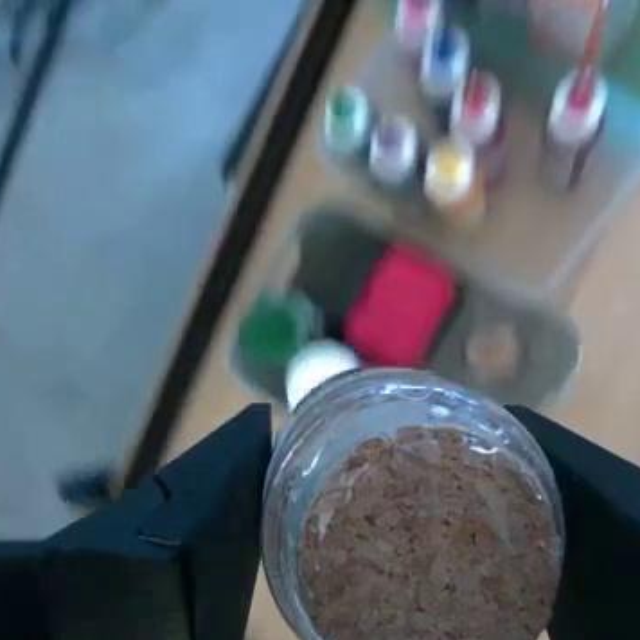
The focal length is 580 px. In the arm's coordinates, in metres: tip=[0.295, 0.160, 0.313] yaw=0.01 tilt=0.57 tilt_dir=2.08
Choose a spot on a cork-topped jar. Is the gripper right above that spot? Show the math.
Cork-topped jar: pixel (414, 513)
Spot straight below the gripper: (384, 431)
Error right in the image: about 0.012 m
Error up in the image: about -0.008 m
Image right, in the arm's axes = (cos(yaw), sin(yaw)) = (cos(0.01), sin(0.01)) = (1.000, 0.010)
Image up, in the arm's axes = (-sin(yaw), cos(yaw)) = (-0.010, 1.000)
Move = error right * image right + error up * image up = 0.012 * (1.000, 0.010) + (-0.008) * (-0.010, 1.000) = (0.012, -0.008) m
Target = tip + move = (0.295, 0.160) + (0.012, -0.008) = (0.307, 0.152) m
Distance to move = sqrt(0.012^2 + (-0.008)^2) = 0.014 m
Lined up (within 0.02 m)? 0.014 < 0.02, so yes
